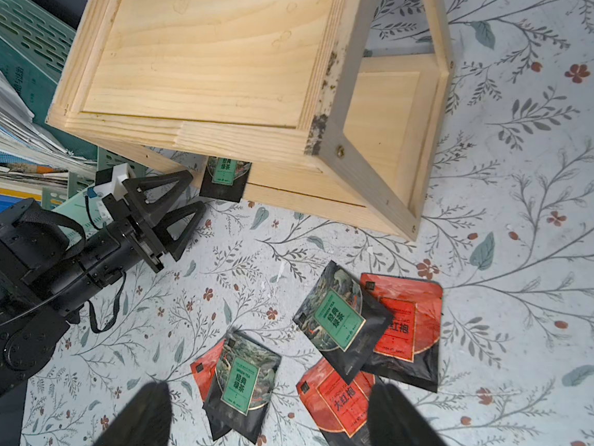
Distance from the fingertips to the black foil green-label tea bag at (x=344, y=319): 28 cm.
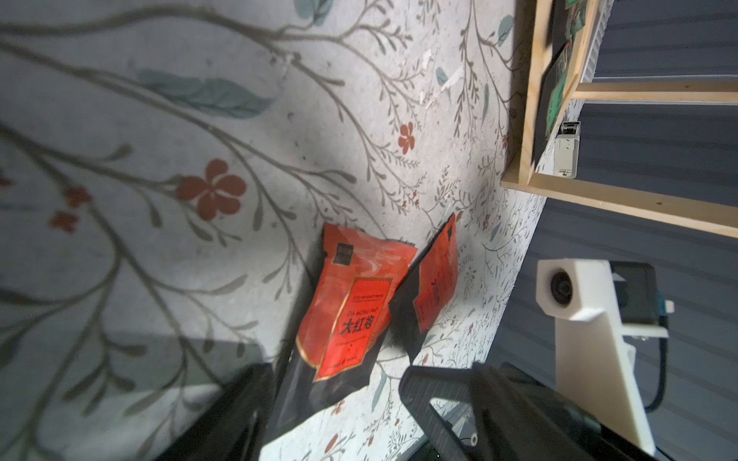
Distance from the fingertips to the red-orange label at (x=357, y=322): 3 cm.
